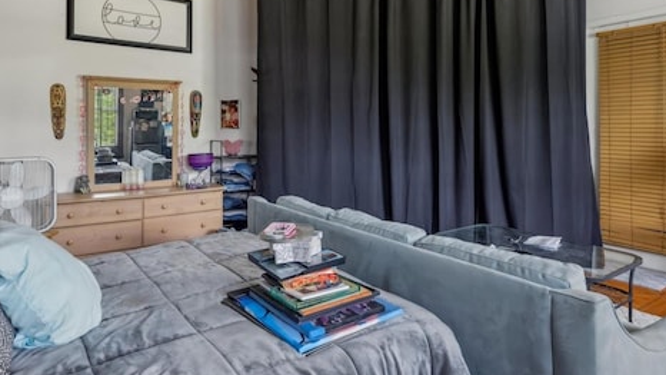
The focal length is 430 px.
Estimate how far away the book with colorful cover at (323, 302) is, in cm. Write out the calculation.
Edges: (260, 298), (379, 292)
Physical span ~ 37.4 cm
Span in the image = sqrt((379 - 260)**2 + (298 - 292)**2) = 119 px
Distance from the camera = focal length * physical span / span in the image = 430 * 37.4 / 119 = 135.1 cm
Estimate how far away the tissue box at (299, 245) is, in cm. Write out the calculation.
Edges: (273, 257), (321, 242)
Physical span ~ 17.6 cm
Span in the image = sqrt((321 - 273)**2 + (257 - 242)**2) = 50 px
Distance from the camera = focal length * physical span / span in the image = 430 * 17.6 / 50 = 151.4 cm
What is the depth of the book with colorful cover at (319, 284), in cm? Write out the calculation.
Edges: (285, 292), (341, 278)
Physical span ~ 18.9 cm
Span in the image = sqrt((341 - 285)**2 + (292 - 278)**2) = 58 px
Distance from the camera = focal length * physical span / span in the image = 430 * 18.9 / 58 = 140.1 cm
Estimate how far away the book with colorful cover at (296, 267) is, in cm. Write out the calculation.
Edges: (247, 259), (345, 259)
Physical span ~ 33.5 cm
Span in the image = 345 - 247 = 98 px
Distance from the camera = focal length * physical span / span in the image = 430 * 33.5 / 98 = 147.0 cm
